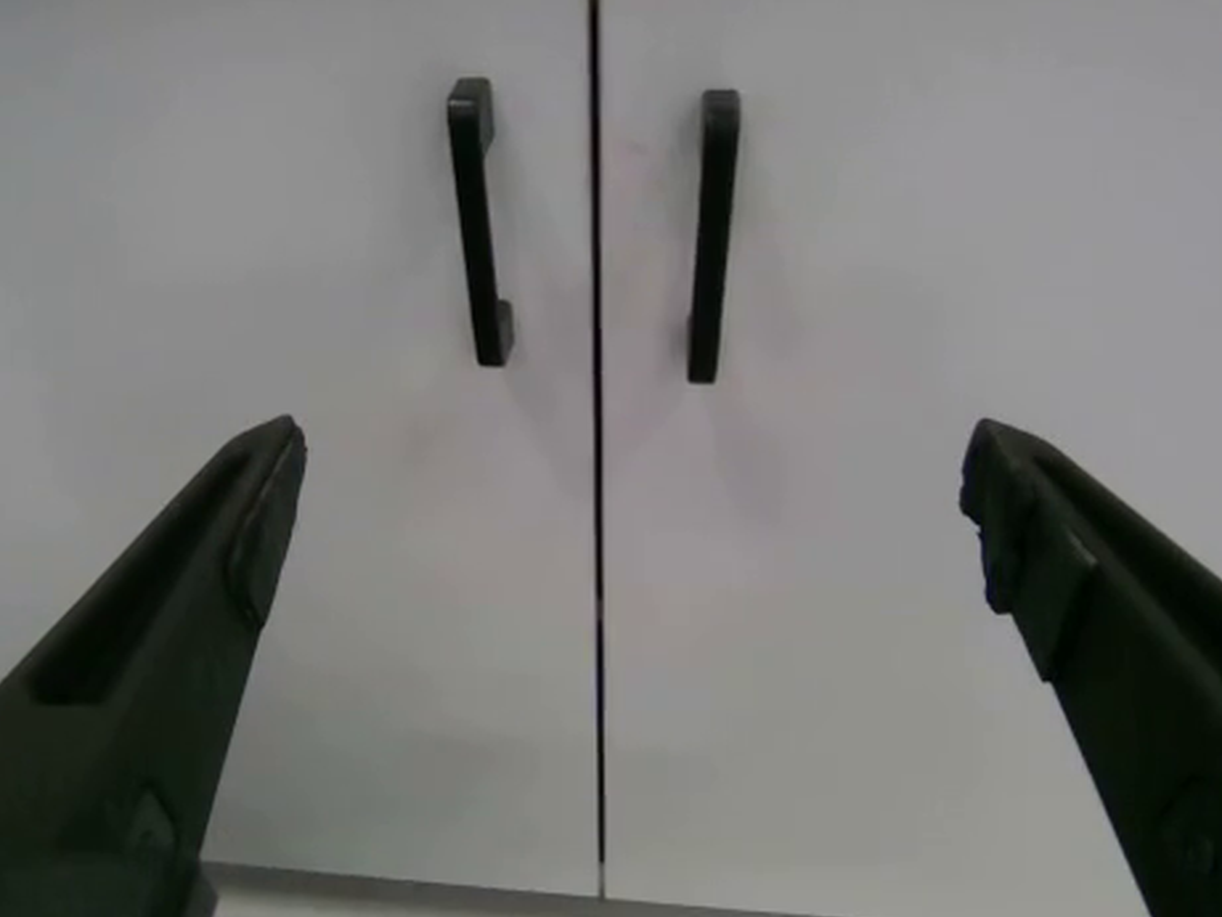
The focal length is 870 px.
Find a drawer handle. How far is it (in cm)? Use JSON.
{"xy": [473, 96], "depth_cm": 26.6}
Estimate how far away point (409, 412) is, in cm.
36.9
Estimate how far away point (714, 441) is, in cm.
36.5
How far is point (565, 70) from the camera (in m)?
0.274
